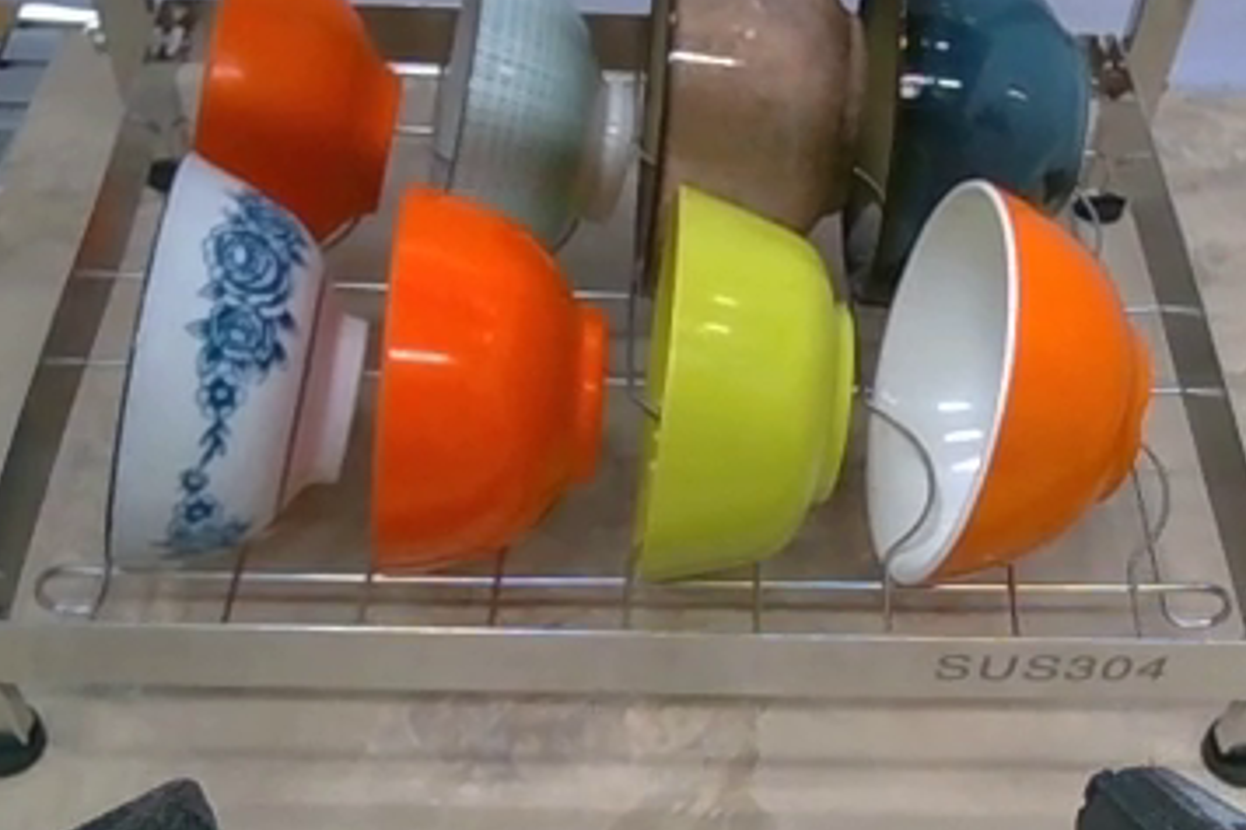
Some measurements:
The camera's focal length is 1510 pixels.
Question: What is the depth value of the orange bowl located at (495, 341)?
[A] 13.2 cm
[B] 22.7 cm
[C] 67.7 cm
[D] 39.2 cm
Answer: D

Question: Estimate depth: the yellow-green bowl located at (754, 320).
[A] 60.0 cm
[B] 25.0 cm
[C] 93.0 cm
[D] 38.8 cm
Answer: D

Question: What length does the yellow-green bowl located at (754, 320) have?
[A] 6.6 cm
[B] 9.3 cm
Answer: B

